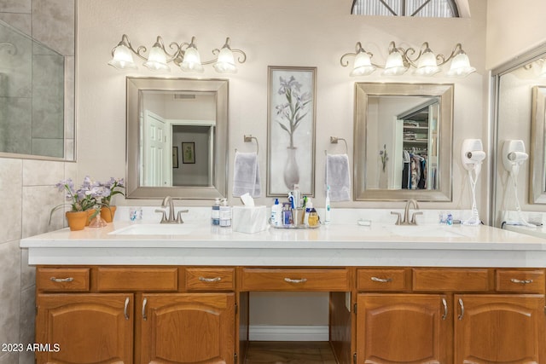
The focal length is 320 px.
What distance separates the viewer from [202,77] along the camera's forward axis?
2170 millimetres

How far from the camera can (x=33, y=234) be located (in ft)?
5.74

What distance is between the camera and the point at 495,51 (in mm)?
2127

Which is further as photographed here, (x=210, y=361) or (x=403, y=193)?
(x=403, y=193)

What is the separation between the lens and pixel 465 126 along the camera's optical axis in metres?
2.22

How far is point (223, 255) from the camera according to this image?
1560mm

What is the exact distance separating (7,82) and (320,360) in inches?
93.2

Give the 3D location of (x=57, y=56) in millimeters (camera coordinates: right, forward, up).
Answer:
(-1372, 2059, 799)

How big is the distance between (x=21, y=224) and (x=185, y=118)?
108cm

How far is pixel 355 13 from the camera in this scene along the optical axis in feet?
7.39

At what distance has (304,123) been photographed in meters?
2.18

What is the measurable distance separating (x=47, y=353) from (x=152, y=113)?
4.73 feet

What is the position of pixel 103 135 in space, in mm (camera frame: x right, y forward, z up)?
(-1131, 2158, 308)

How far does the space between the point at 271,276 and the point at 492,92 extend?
1940 mm

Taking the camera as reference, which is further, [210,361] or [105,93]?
[105,93]

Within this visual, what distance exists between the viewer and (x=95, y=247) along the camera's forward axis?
153 cm

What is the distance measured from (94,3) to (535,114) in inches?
112

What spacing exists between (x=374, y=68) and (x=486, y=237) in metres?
1.19

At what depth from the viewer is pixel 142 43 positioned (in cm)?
216

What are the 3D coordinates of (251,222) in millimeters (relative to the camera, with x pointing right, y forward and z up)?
(-115, 1707, -212)

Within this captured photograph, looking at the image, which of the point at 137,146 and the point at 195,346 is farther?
the point at 137,146
